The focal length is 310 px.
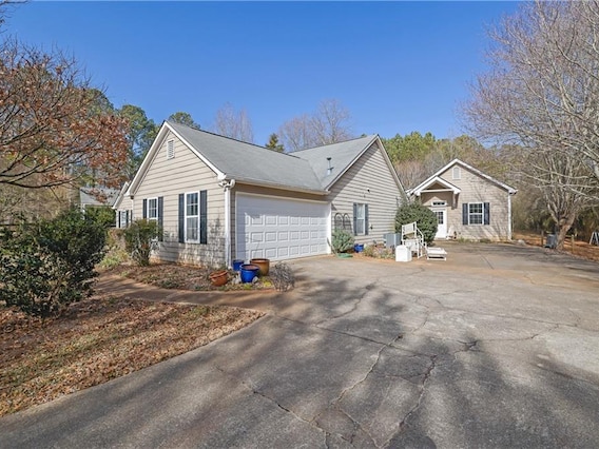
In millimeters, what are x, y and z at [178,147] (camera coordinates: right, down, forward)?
(-4197, -2706, 10932)

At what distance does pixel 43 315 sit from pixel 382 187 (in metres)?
14.0

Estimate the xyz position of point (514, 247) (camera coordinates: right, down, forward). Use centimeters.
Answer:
(1125, 119, 1568)

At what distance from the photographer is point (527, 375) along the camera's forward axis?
287cm

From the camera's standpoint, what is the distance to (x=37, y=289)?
14.6 feet

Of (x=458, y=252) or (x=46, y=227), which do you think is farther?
(x=458, y=252)

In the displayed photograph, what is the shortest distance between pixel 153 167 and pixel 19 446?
37.1 ft

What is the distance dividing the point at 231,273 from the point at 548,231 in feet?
91.5

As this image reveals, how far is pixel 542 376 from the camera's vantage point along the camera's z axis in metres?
2.85

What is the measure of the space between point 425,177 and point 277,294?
27516 mm

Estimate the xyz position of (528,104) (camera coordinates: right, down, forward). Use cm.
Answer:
(607, -316, 790)

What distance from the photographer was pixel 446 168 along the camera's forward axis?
20.0m

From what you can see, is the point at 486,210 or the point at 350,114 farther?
the point at 350,114

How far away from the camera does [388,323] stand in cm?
447

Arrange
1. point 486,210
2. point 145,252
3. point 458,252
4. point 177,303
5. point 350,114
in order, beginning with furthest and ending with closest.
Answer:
point 350,114, point 486,210, point 458,252, point 145,252, point 177,303

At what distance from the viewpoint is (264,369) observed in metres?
3.18

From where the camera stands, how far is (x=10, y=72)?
4.61 metres

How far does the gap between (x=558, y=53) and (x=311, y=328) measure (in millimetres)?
8442

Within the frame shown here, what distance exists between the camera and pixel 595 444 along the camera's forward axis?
197cm

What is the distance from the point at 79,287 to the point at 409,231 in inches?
445

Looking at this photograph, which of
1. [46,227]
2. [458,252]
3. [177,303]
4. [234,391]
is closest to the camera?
[234,391]

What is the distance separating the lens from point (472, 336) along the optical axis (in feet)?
12.6

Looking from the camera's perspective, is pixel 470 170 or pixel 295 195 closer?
pixel 295 195
